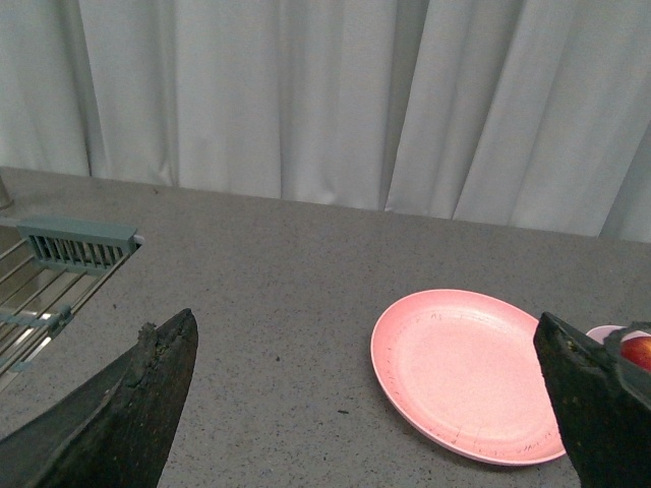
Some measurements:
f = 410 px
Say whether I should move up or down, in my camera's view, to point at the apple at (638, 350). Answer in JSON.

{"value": "down"}

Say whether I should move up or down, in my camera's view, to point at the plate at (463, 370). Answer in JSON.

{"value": "down"}

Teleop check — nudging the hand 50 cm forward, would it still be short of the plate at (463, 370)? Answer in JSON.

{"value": false}

